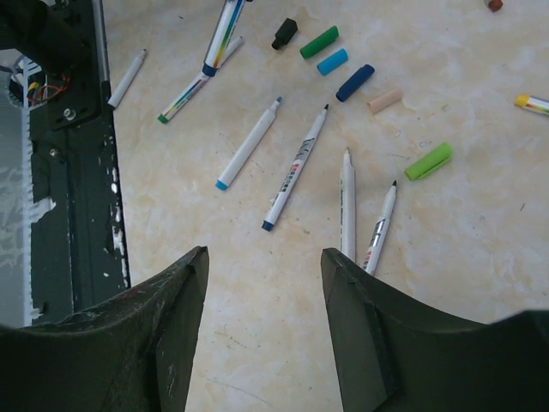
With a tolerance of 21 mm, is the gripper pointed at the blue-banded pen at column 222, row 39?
No.
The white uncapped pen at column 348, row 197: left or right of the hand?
right
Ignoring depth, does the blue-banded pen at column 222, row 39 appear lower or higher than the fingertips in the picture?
Higher.
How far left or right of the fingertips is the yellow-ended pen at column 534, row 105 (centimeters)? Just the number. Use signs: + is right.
+21.9
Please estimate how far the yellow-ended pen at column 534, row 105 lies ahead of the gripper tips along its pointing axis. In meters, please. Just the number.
0.160
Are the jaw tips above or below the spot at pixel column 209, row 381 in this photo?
Above.
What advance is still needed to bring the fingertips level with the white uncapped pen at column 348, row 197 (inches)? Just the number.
4.6
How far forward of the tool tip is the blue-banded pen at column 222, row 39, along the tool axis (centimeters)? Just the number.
12.2
